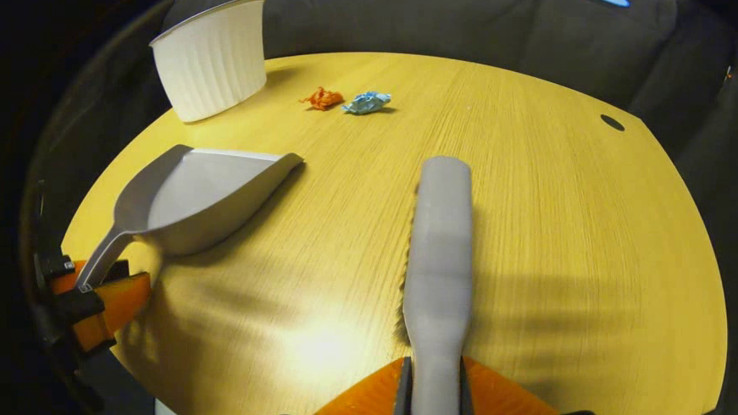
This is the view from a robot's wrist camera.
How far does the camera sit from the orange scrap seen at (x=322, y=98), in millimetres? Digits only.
367

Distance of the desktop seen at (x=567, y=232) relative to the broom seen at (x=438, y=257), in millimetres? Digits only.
158

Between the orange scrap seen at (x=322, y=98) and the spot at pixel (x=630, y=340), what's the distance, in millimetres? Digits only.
482

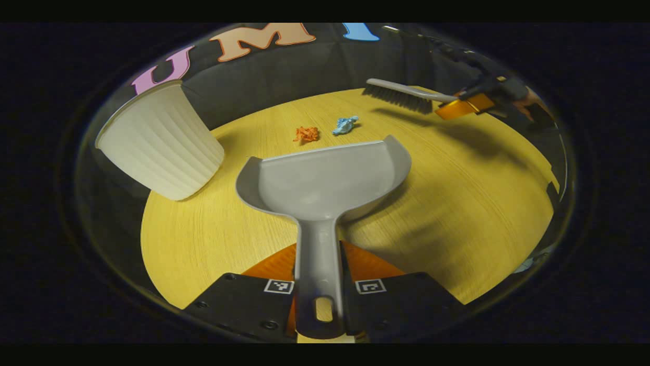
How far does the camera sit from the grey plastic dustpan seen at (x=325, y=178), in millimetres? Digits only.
215

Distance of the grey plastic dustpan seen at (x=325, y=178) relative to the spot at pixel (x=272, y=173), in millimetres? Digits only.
78

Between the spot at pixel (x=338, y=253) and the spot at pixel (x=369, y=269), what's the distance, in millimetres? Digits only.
25

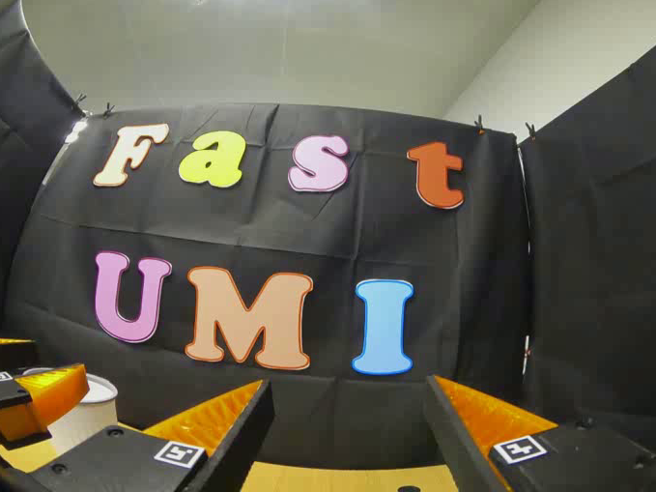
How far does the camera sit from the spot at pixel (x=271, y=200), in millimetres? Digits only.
1074

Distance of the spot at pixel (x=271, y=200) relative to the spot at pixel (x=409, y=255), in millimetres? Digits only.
521

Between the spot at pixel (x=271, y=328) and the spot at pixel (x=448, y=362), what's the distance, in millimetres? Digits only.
564

